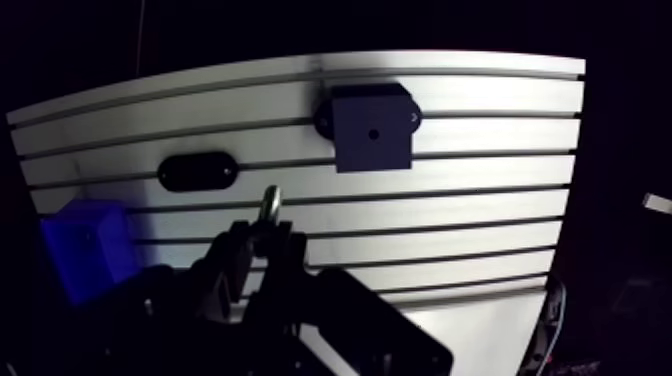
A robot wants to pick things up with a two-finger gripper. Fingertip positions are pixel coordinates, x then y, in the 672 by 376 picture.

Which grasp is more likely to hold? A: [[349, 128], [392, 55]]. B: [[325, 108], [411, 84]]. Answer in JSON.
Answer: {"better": "B", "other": "finger_hits_object"}

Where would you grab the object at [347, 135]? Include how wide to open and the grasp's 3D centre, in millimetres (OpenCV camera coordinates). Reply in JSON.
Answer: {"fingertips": [[325, 127], [414, 124]], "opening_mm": 90, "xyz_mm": [39, -74, 382]}

